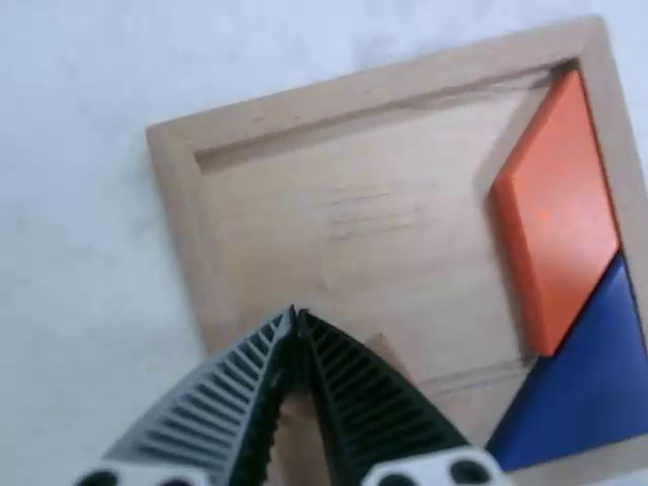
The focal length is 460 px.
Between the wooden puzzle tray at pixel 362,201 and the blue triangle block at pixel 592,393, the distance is 8.0 centimetres.
